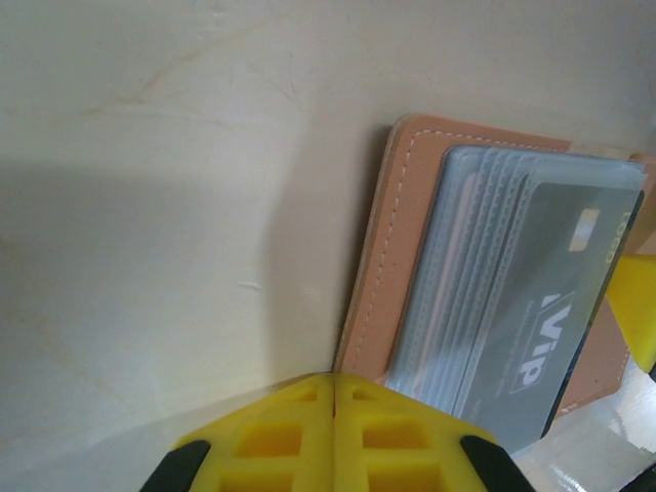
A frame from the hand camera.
- Which is nearer in depth, the spot at pixel (x=108, y=297) or the dark credit card at (x=562, y=299)?
- the spot at pixel (x=108, y=297)
- how far is it the tan leather at (x=398, y=246) to the dark credit card at (x=562, y=299)
- 2.3 inches
- Find the depth of the tan leather at (x=398, y=246).
- 3.2 inches
- Of the two, the spot at pixel (x=616, y=195) and the spot at pixel (x=110, y=421), which is closest to the camera?
- the spot at pixel (x=110, y=421)
- In three-dimensional space, how far apart are the spot at pixel (x=144, y=66) and the spot at pixel (x=396, y=270)?
- 2.2 inches
- Distance to the spot at pixel (x=386, y=237) exceeds distance to the spot at pixel (x=144, y=66) by how much?
- 1.0 inches
- how far away is the spot at pixel (x=216, y=161) from the camera in this shot
- 2.4 inches
